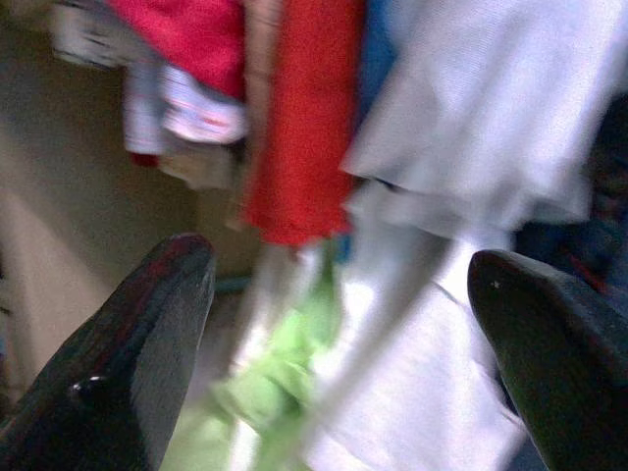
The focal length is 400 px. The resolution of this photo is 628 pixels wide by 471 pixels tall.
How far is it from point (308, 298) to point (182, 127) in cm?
16.4

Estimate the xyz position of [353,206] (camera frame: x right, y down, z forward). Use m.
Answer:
(0.024, -0.019, 0.250)

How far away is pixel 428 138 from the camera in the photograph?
0.189 m

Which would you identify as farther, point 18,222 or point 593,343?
point 18,222

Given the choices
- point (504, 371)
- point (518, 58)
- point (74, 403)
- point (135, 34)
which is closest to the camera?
point (74, 403)

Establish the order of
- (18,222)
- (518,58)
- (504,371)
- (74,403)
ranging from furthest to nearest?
(18,222) > (518,58) > (504,371) > (74,403)

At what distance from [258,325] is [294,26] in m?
0.236

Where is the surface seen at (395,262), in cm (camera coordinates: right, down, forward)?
(5.9, 1.9, 29.1)

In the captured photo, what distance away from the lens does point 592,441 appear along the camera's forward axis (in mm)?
61

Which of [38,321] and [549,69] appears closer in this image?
[549,69]

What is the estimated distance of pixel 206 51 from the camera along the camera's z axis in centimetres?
21.2

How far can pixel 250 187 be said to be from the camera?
0.229 m

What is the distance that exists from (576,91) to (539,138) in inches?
1.01

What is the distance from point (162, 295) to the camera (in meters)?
0.068

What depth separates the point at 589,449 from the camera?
0.204 ft

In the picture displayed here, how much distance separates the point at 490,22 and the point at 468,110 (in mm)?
35

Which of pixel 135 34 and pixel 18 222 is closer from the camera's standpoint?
pixel 135 34

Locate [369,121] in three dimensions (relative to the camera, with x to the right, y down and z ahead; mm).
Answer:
(28, -59, 202)

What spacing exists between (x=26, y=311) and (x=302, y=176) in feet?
1.517

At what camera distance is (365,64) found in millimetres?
193

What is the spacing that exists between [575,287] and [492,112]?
128mm

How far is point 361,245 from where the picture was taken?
0.972 ft

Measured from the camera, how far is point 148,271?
7.4 cm
